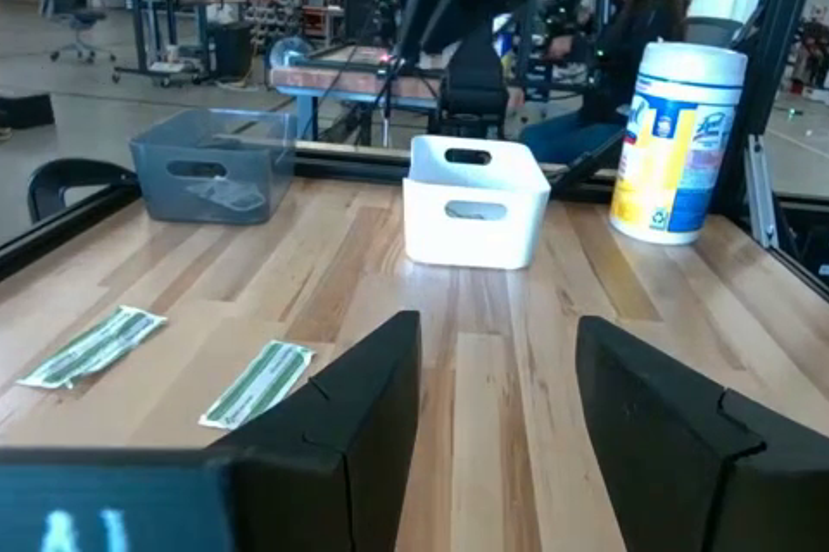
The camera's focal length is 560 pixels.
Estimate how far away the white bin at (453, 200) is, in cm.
51.5
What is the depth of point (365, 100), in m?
1.833
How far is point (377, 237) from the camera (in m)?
0.595
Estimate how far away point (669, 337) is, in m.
0.456
